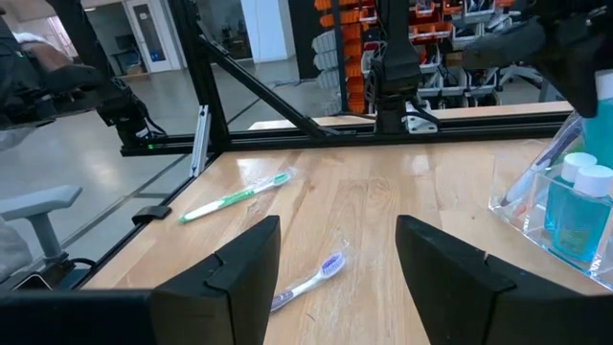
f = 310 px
[request] A crop window starts centred on the image; to bring it closer to the white cap seen at (595, 176), should it slide right or left?
[reply] right
[request] If the picture were mirrored vertically, on which side of the toothbrush seen at (332, 264) would the white cap seen at (595, 176) show up, left or right?
[reply] right
